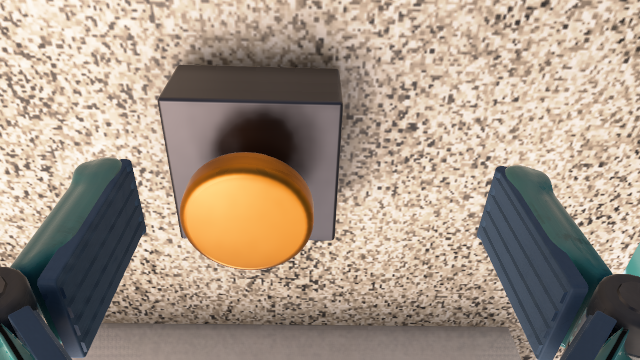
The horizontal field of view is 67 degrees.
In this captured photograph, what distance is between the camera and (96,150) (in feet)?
0.873

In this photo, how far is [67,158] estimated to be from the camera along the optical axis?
0.881 ft

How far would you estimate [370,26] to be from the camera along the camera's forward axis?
0.229 m

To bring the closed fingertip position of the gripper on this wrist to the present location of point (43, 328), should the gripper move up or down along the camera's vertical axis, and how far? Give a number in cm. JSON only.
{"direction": "down", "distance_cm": 2.1}

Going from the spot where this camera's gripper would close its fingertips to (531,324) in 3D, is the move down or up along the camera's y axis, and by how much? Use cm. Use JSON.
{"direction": "down", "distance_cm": 2.8}

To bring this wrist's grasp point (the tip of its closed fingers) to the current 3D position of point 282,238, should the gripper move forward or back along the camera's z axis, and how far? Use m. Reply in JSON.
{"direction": "forward", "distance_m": 0.069}

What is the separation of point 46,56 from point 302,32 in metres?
0.125

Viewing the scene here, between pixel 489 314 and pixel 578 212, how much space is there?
0.100 metres

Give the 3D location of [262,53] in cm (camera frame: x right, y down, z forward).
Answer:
(-2.8, -6.2, 23.6)

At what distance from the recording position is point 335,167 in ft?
0.744

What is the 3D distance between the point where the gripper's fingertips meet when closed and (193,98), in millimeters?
97

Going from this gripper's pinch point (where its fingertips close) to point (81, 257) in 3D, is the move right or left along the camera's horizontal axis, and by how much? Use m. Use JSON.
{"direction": "left", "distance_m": 0.048}

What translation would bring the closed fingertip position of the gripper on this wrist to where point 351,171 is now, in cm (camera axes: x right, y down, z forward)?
(1.9, -1.0, 14.0)

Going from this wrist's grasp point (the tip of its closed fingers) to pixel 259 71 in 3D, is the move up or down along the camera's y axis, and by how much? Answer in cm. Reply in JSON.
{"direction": "up", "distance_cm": 5.7}

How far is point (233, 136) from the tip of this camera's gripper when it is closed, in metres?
0.092

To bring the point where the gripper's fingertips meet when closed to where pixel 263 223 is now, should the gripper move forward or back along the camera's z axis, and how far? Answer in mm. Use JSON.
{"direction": "forward", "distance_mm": 64}

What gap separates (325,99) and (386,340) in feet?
0.666

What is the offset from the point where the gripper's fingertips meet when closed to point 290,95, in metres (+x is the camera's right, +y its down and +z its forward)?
(-0.011, -0.042, 0.076)

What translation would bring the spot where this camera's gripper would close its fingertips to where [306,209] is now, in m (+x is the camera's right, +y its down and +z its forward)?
(-0.004, 0.007, 0.061)

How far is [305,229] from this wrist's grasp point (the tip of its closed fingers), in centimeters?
6.8
